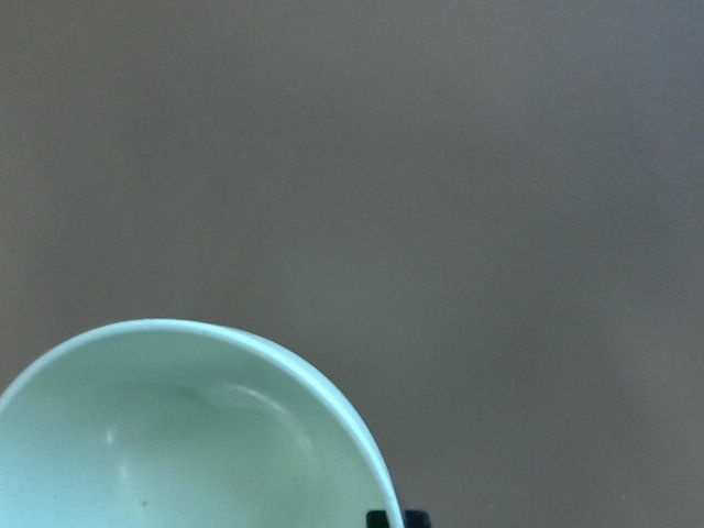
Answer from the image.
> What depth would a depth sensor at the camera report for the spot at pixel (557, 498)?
18.7 cm
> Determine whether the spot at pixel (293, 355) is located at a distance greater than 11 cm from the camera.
Yes
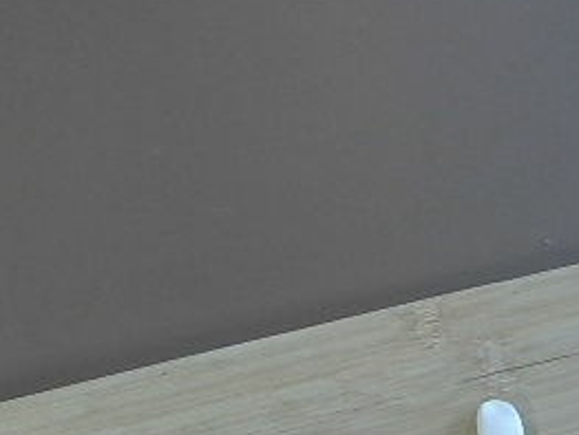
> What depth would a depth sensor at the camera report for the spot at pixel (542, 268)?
42.9 cm
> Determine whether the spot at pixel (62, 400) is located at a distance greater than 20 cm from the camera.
Yes
